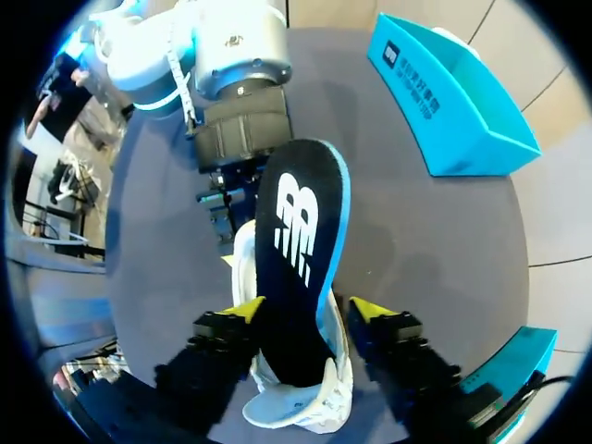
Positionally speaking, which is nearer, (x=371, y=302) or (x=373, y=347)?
(x=373, y=347)

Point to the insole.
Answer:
(301, 251)

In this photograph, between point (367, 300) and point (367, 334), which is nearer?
point (367, 334)

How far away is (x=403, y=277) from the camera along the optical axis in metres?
0.241

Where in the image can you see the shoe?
(296,407)

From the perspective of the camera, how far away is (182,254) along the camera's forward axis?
0.239 m

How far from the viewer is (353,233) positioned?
0.823 feet

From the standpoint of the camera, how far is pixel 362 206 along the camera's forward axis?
0.258 metres

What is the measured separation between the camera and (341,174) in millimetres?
82

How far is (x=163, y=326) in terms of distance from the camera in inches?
8.49

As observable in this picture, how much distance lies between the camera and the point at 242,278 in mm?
154

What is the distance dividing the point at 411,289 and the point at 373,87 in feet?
1.245

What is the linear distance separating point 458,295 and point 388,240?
166mm

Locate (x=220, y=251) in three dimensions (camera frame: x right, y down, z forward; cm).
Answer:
(-9.1, 2.4, 18.5)

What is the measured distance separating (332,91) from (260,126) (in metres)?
0.292

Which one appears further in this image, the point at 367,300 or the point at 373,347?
the point at 367,300

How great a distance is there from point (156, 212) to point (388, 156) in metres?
0.387

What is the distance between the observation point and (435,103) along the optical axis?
0.670ft

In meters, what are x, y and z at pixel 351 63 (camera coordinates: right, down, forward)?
(0.097, -0.379, 0.324)
